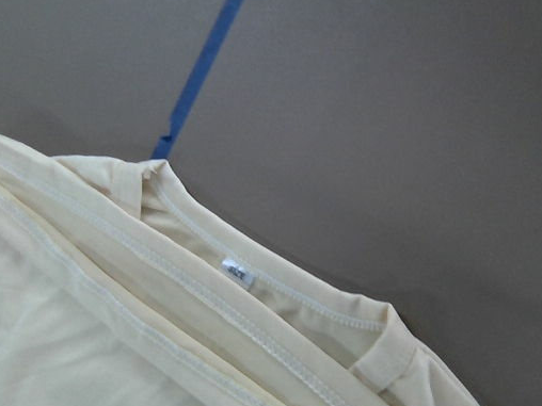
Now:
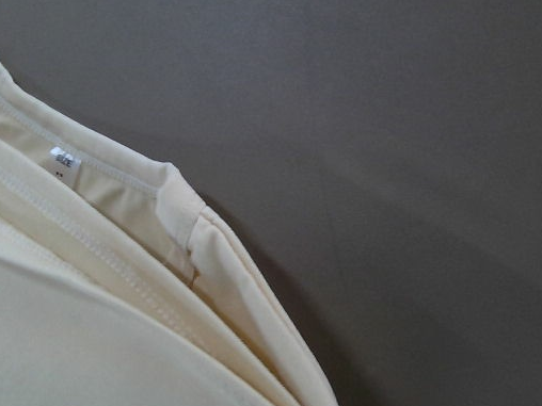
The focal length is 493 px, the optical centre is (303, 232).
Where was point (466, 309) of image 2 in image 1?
out of view
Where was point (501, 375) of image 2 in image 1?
out of view
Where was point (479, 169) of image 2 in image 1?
out of view
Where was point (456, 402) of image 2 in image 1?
out of view
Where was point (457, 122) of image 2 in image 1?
out of view
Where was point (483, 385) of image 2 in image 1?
out of view
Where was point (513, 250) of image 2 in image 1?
out of view
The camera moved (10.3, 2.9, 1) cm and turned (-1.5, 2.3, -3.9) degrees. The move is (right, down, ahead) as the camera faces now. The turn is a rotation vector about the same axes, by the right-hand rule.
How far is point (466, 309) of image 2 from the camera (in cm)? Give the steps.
In image 1: out of view, so can't triangulate
Estimated depth ≈ 19.6 cm
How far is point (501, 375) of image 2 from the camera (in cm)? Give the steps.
In image 1: out of view, so can't triangulate
Estimated depth ≈ 19.2 cm
